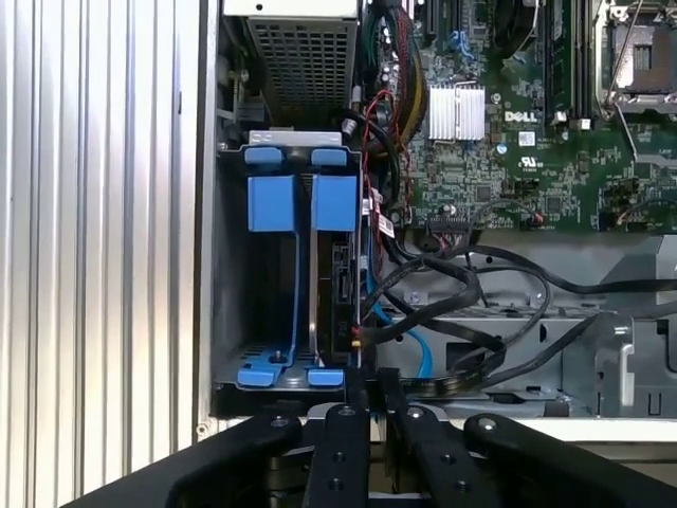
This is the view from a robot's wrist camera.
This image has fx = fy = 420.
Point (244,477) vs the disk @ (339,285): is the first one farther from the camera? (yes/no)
no
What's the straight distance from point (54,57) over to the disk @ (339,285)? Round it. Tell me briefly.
A straight line from point (54,57) to the disk @ (339,285) would be 34 cm long.
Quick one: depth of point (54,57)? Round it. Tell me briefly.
Measured from the camera, point (54,57) is 36 cm away.
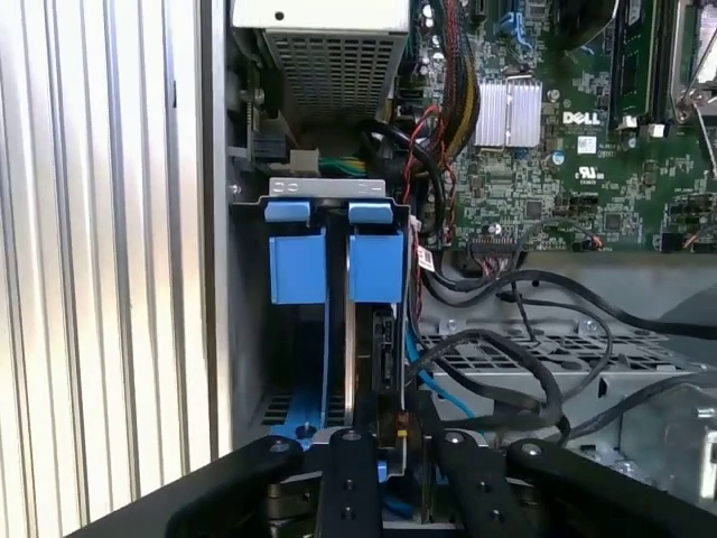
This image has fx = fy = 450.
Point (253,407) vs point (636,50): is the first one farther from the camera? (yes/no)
no
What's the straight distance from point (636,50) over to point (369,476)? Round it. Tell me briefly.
A straight line from point (636,50) to point (369,476) would be 32 cm long.
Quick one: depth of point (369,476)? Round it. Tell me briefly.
Measured from the camera, point (369,476) is 9 cm away.
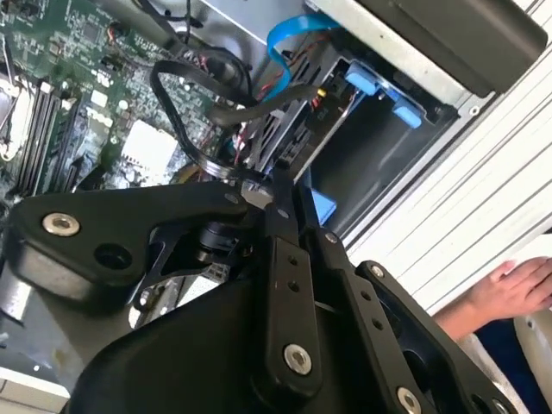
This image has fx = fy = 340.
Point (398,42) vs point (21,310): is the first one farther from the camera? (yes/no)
yes
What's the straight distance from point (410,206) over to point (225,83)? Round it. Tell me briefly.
A straight line from point (410,206) to point (225,83) would be 25 cm long.
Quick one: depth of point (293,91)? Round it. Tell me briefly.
Measured from the camera, point (293,91) is 17 cm away.
